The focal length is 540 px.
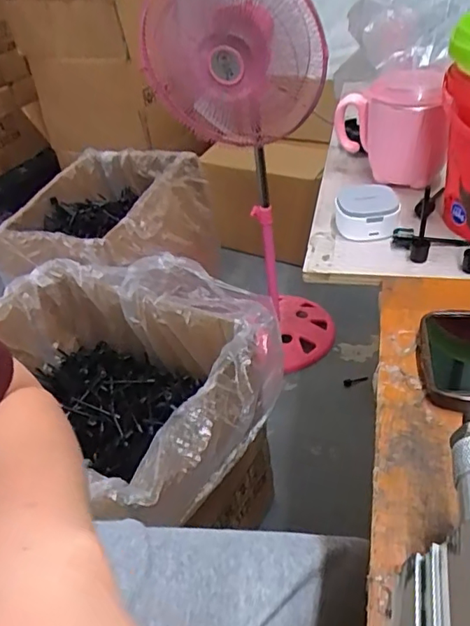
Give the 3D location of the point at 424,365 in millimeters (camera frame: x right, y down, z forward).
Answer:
(119, 33, 329)

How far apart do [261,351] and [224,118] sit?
0.540 metres

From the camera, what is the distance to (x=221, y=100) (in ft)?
3.385

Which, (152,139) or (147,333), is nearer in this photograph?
(147,333)

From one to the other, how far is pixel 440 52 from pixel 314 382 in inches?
35.42

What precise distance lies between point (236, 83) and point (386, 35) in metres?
0.471

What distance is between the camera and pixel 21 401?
0.300m

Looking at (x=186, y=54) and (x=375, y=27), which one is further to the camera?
(x=186, y=54)

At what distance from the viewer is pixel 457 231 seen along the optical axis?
450mm

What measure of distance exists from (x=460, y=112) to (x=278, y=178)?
1.252 metres

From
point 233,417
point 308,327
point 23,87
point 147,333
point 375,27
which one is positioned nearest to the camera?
point 375,27

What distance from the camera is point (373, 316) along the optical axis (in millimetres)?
1446

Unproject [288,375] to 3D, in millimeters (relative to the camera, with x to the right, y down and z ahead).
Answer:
(135, 158, 1349)

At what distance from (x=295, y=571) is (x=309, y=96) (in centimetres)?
94.9

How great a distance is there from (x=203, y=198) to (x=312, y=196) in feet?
1.144

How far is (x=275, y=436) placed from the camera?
1175mm

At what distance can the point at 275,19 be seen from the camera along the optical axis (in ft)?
3.211

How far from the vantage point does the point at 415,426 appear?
0.994ft

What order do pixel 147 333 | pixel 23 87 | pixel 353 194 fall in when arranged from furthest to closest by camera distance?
pixel 23 87, pixel 147 333, pixel 353 194

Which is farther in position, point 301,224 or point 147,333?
point 301,224

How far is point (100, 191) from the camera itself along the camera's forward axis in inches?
57.53

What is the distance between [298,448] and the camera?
1153 mm

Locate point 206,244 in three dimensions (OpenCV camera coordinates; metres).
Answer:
(-0.070, -0.171, 1.360)
